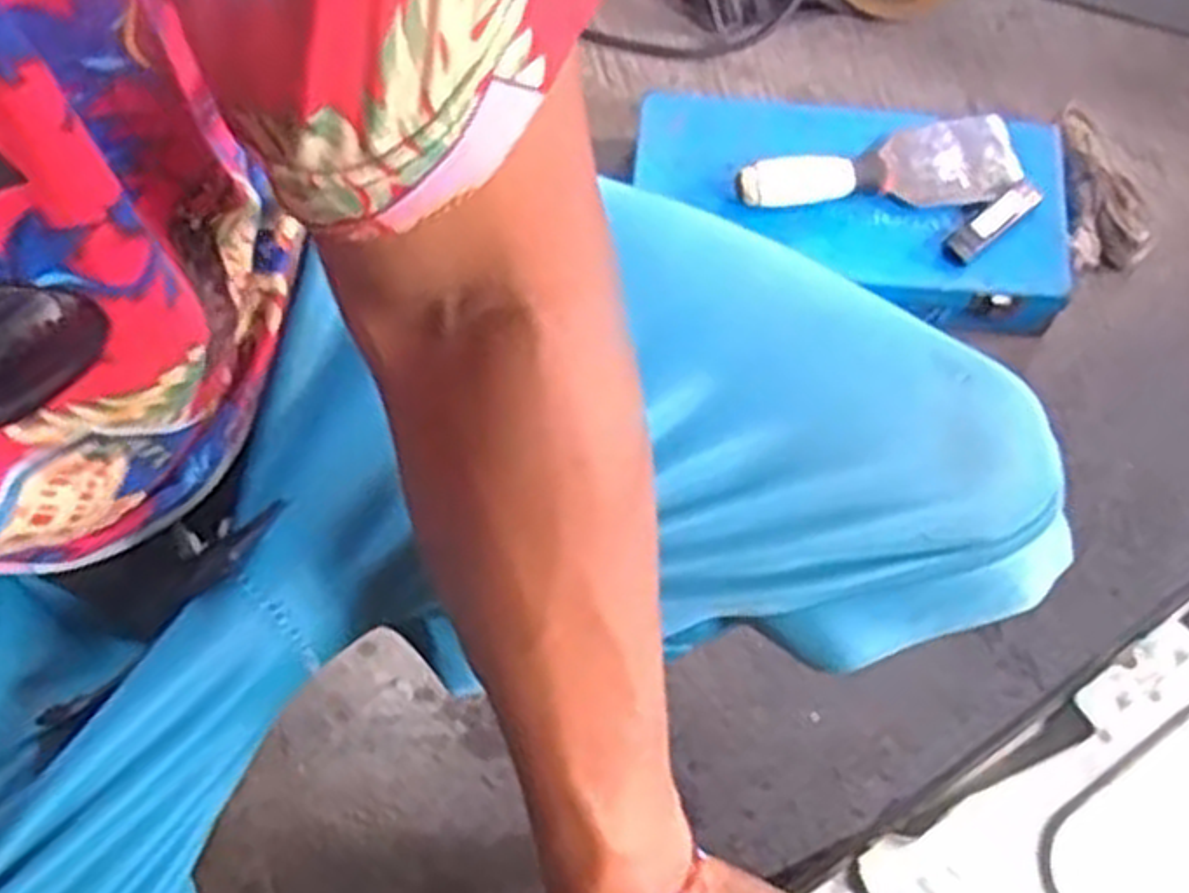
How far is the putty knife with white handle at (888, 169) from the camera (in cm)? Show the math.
Edges: (735, 183), (1019, 158)
Real size ≈ 19.1 cm
Apparent size = √((1019 − 735)² + (183 − 158)²) = 285 px
Focal length ≈ 1210 px
Depth = focal length × real size ÷ apparent size = 1210 × 19.1 ÷ 285 = 81.1 cm
